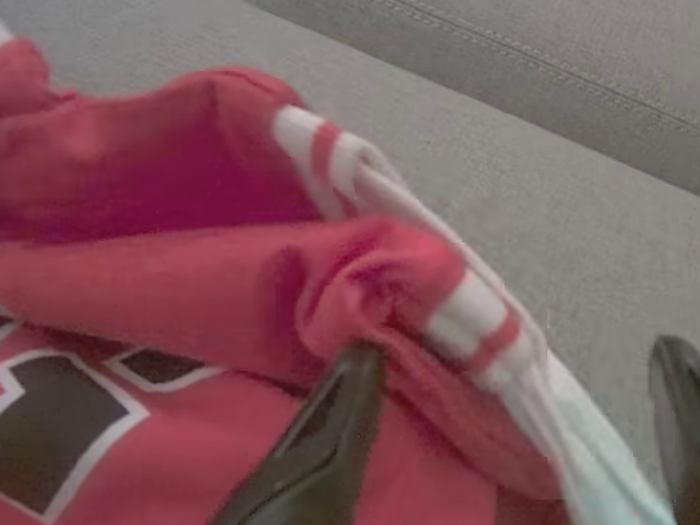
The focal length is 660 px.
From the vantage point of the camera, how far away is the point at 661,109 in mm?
388

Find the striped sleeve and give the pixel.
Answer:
(478,320)

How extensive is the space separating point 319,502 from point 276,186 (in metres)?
0.06

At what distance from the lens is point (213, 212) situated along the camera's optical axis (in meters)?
0.13

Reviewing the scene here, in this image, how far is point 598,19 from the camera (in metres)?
0.41

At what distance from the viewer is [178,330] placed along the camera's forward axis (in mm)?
127

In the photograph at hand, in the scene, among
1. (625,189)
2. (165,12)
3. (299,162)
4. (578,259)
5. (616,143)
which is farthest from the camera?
(616,143)

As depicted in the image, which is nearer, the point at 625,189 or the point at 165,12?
the point at 625,189

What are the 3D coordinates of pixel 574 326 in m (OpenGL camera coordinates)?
(0.070, -0.020, -0.198)

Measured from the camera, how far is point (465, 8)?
41.8 centimetres

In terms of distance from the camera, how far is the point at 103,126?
0.12 meters

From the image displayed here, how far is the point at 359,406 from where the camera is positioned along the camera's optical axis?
0.305 feet

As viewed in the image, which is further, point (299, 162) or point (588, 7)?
point (588, 7)

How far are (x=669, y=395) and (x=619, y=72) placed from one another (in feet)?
1.18

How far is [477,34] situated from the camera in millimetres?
414

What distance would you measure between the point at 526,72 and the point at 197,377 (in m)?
0.34

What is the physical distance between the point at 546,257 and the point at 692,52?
0.27m

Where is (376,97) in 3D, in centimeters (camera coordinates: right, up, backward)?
(1.2, 6.7, -27.7)
